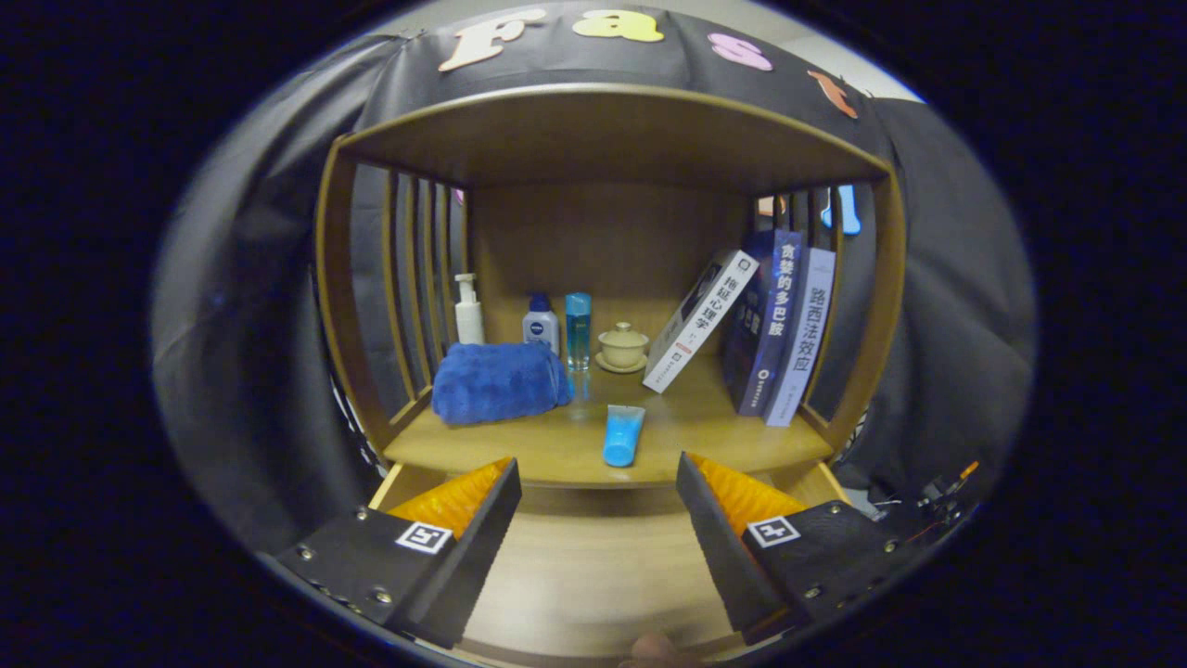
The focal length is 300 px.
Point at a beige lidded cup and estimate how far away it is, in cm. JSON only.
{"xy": [622, 348], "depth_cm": 47.1}
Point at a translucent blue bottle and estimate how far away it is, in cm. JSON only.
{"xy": [578, 329], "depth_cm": 48.8}
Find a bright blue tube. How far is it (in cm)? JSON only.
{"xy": [623, 434], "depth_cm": 29.1}
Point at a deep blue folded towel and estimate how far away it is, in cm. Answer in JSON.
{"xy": [501, 382], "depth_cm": 34.6}
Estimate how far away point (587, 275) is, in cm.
53.7
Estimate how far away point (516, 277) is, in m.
0.54
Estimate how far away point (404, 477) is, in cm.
26.6
